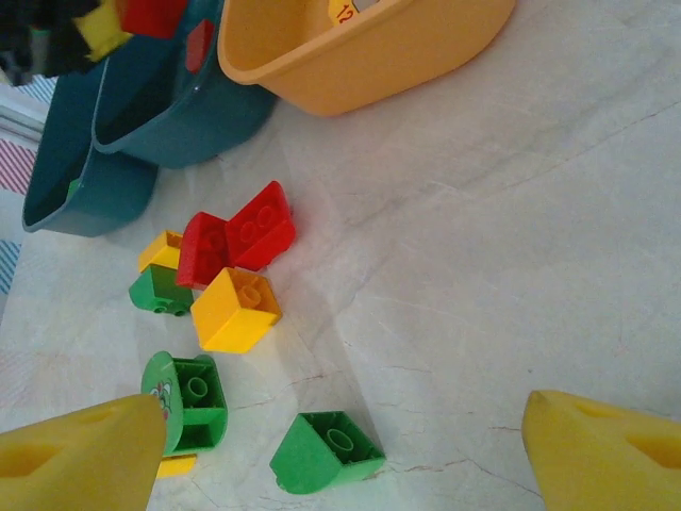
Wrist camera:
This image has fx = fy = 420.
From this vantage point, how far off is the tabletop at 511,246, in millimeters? 173 mm.
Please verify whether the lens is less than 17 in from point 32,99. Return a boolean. False
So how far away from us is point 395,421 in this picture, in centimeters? 18.5 cm.
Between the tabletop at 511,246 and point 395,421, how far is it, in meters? 0.091 m.
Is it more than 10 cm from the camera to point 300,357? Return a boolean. True
